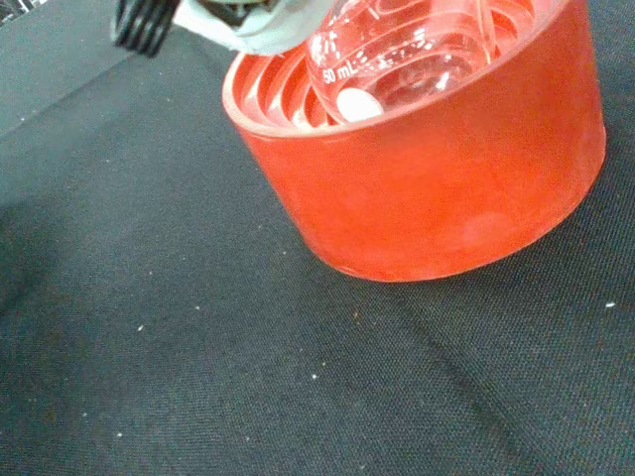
Estimate the distance from the camera to the stand located at x=436, y=188. (Unit: cm) No need to be exact. Just the number.
=> 14
If you measured straight from pixel x=577, y=325 to the stand located at x=436, y=188 with a ruler, what would you get, in cm? No need to be exact. Just the number.
=> 4
How far apart, point to point, are pixel x=371, y=402 and pixel x=88, y=346, in cm? No need to be exact. Just the number.
=> 10
When you look at this picture and think about how far things are from the camera, which would you say is nearer, pixel x=579, y=58 or pixel x=125, y=399?
=> pixel x=579, y=58
How far away from the viewer does pixel x=371, y=402 sit, in cm? No need to be exact. Just the number.
=> 14
how far away is pixel x=577, y=325 from the camera in this shot
(Unit: cm) No need to be exact. Just the number.
=> 13
Pixel x=125, y=399 and pixel x=228, y=210: distance, in cm? No need to be exact. Just the number.
=> 8
Range to pixel x=88, y=346, in cm? No need to be exact. Just the number.
=> 19
